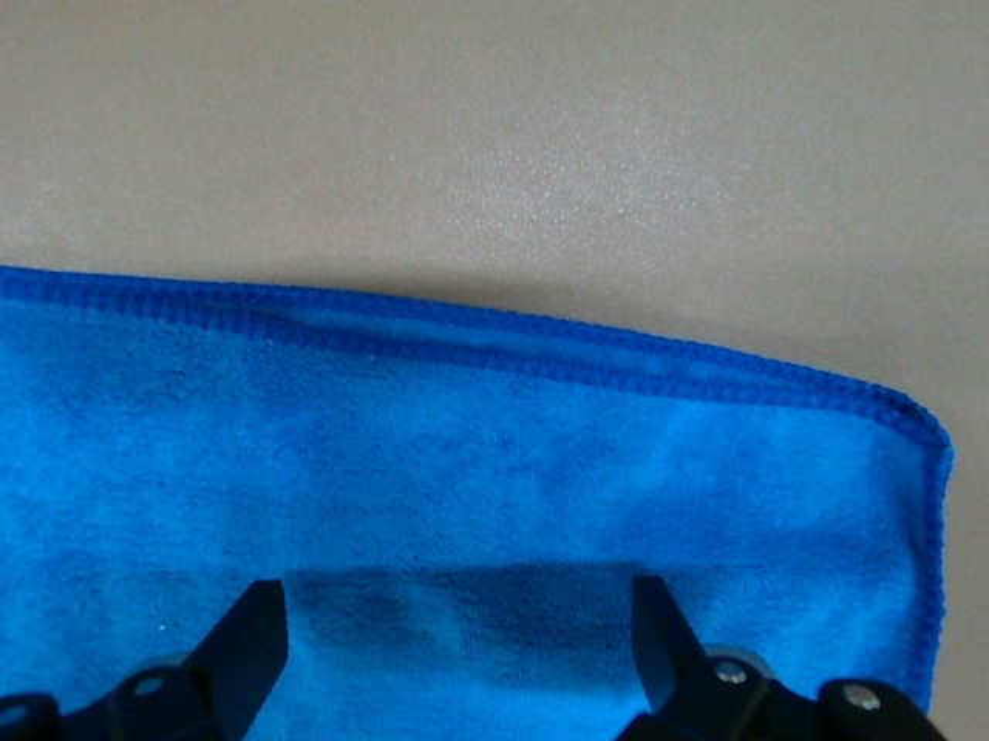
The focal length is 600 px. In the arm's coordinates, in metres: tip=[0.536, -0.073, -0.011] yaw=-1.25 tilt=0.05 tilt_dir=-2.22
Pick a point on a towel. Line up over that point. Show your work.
Towel: at (455, 479)
Going straight down, the gripper lands at: (458, 590)
Error right in the picture ≈ -0.001 m
Error up in the picture ≈ 0.036 m
Picture right, in the arm's axes = (cos(yaw), sin(yaw)) = (cos(-1.25), sin(-1.25)) = (0.315, -0.949)
Picture up, in the arm's axes = (-sin(yaw), cos(yaw)) = (0.949, 0.315)
Move = error right × picture right + error up × picture up = -0.001 × (0.315, -0.949) + 0.036 × (0.949, 0.315) = (0.034, 0.012) m
Goal = tip + move = (0.536, -0.073) + (0.034, 0.012) = (0.570, -0.061) m
Length of the move = √(0.034² + 0.012²) = 0.036 m
Lined up before moving (within 0.02 m)? 0.036 ≥ 0.02, so no
